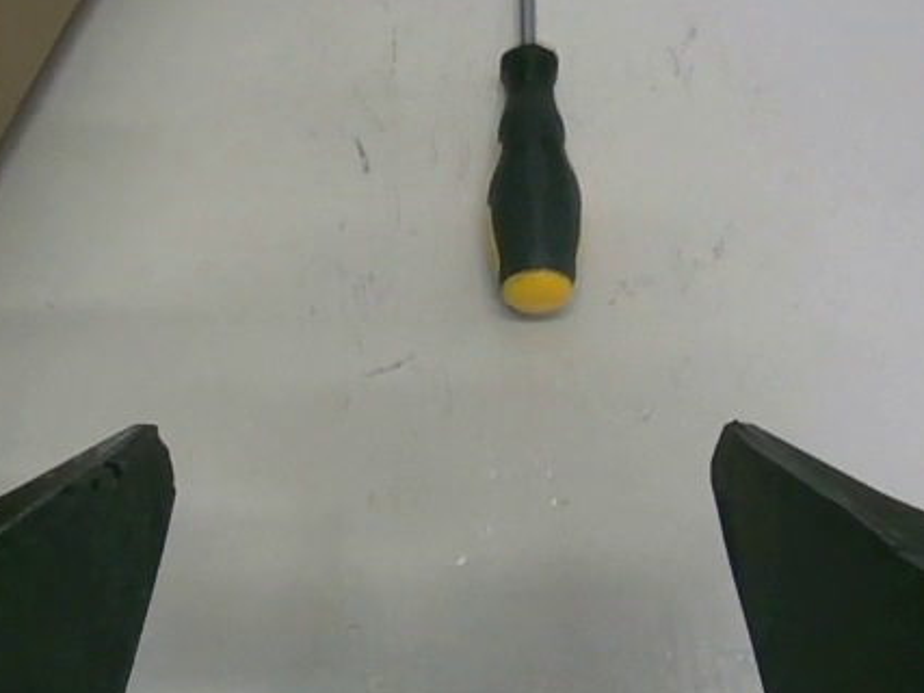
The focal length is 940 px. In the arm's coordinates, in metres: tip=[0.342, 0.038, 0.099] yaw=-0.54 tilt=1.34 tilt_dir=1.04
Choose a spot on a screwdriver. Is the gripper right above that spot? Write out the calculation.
Screwdriver: at (531, 182)
Going straight down, the gripper lands at: (466, 561)
Gap right in the image ≈ 0.019 m
Gap up in the image ≈ 0.093 m
Image right, in the arm's axes = (cos(yaw), sin(yaw)) = (cos(-0.54), sin(-0.54)) = (0.858, -0.514)
Image up, in the arm's axes = (-sin(yaw), cos(yaw)) = (0.514, 0.858)
Move = gap right × image right + gap up × image up = 0.019 × (0.858, -0.514) + 0.093 × (0.514, 0.858) = (0.064, 0.070) m
New position = tip + move = (0.342, 0.038) + (0.064, 0.070) = (0.406, 0.108) m
Distance to move = √(0.064² + 0.070²) = 0.095 m
Lined up (within 0.02 m)? 0.095 ≥ 0.02, so no
